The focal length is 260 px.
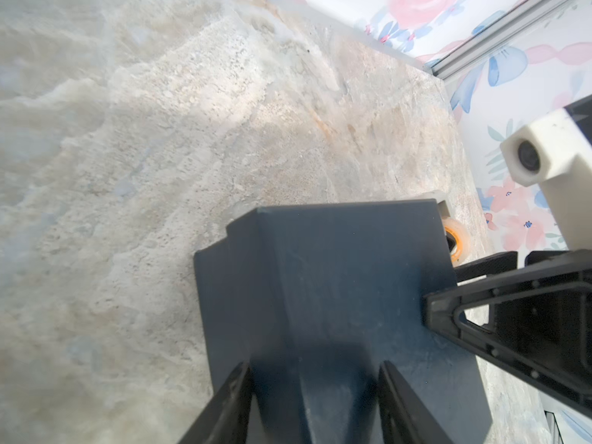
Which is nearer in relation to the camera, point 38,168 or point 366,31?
point 38,168

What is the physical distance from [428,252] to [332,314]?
0.272ft

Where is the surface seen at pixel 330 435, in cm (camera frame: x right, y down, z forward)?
(1.1, 6.0, 7.5)

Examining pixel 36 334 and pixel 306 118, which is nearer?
pixel 36 334

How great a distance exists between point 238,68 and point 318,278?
6.24 inches

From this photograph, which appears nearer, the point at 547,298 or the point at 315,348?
the point at 315,348

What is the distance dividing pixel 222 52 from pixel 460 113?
0.546m

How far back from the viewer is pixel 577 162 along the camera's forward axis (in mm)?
122

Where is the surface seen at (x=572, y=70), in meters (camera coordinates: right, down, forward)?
(0.465, -0.238, 0.398)

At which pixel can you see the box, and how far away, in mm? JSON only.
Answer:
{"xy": [333, 290], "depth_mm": 90}

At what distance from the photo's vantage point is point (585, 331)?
0.100 meters

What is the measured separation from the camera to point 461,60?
1.600 ft

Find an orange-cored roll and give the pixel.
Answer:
(454, 238)

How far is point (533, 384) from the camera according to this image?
104 mm

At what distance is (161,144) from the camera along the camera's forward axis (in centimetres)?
14.1

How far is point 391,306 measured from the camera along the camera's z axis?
0.109 meters

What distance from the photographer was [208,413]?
0.231 feet

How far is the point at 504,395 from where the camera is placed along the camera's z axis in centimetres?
35.8

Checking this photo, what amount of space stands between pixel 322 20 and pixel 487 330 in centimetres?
31.0
